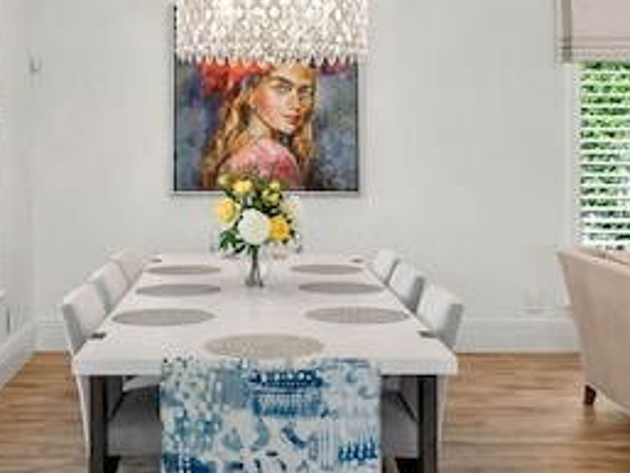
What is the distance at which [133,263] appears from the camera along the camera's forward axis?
5.12 metres

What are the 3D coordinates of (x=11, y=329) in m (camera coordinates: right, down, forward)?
(-1.78, 0.54, 6.05)

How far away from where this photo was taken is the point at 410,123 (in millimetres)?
6642

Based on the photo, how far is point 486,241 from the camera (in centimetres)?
671

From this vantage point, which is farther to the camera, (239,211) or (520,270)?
(520,270)

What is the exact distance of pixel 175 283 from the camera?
441 cm

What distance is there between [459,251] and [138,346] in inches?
154

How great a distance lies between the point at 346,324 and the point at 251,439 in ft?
3.26

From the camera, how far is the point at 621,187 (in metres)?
6.70

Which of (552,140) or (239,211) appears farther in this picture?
(552,140)

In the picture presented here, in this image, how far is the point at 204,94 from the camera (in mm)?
6536

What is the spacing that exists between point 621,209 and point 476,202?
0.94 m

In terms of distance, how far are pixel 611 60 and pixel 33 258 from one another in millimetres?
3947

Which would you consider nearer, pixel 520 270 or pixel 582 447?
pixel 582 447

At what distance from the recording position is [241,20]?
12.9 ft

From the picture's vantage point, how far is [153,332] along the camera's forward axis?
10.9 ft

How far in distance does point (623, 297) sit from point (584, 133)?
2474mm

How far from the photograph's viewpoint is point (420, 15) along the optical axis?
21.5 feet

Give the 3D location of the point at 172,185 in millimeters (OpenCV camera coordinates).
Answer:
(-919, -336, 6613)

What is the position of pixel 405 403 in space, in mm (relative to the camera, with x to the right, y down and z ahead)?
(303, 554, 3504)

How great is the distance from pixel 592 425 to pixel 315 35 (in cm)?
239
